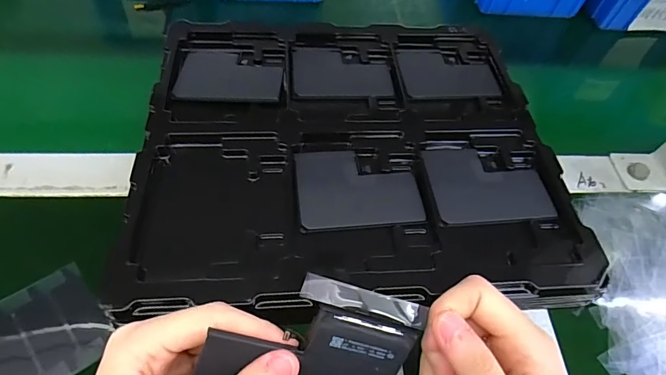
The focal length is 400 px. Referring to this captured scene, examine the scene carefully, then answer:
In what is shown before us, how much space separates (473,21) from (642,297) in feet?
1.25

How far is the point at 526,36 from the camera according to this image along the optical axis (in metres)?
0.54

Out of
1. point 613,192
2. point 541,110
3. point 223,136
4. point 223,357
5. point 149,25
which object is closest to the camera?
point 223,357

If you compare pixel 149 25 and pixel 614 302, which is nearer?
pixel 614 302

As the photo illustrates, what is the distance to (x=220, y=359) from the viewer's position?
17.4cm

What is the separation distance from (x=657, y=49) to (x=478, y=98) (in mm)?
394

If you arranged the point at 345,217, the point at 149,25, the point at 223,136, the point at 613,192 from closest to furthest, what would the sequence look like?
1. the point at 345,217
2. the point at 223,136
3. the point at 613,192
4. the point at 149,25

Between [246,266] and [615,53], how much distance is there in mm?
562

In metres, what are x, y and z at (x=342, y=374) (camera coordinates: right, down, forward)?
(0.005, 0.090, 0.192)

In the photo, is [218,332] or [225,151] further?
[225,151]

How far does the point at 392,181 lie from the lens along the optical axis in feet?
1.00

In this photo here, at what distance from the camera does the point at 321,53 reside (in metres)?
0.39

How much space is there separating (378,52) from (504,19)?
23.1cm

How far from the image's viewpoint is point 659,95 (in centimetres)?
57.5

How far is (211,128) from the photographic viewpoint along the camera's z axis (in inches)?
12.70

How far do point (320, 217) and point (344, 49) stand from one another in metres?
0.19

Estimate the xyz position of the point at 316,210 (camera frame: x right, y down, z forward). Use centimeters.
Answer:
(-1.2, 1.7, 28.7)

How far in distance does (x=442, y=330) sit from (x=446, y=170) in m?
0.16

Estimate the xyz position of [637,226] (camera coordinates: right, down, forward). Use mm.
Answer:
(254, 32, 334)

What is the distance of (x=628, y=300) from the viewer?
294 mm

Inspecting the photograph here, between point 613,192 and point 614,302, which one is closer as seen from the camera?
point 614,302

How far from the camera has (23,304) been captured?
10.42 inches

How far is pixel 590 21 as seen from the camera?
513 mm
